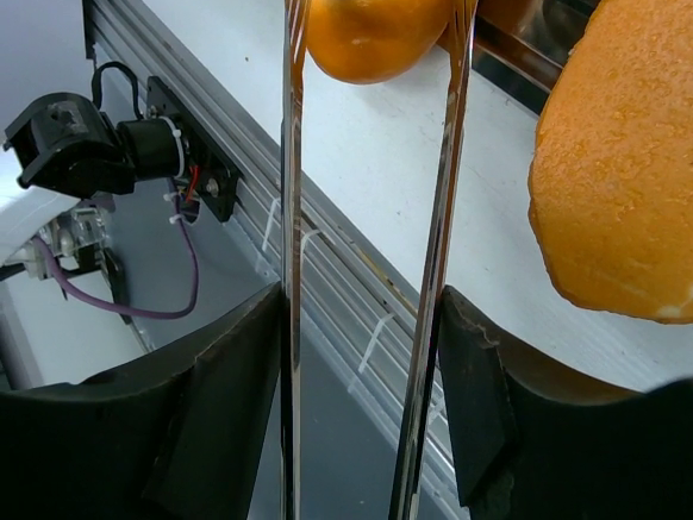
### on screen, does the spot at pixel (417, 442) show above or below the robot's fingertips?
below

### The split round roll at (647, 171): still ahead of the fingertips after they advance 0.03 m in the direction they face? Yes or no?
no

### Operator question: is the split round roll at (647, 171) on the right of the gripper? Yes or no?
yes

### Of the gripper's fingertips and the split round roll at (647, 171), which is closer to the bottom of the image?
the gripper's fingertips

